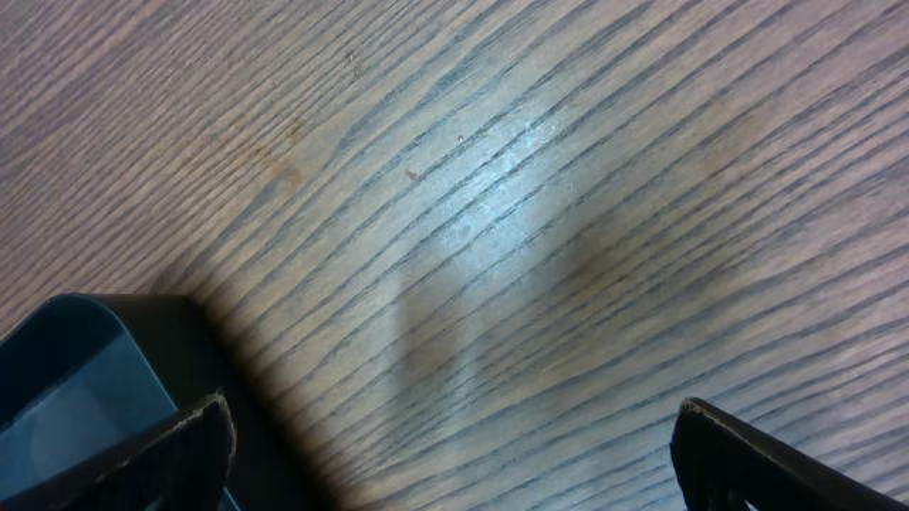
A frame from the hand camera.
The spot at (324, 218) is 0.000 metres above the table.
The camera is 0.166 metres above the table.
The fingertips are 0.076 metres off the table.
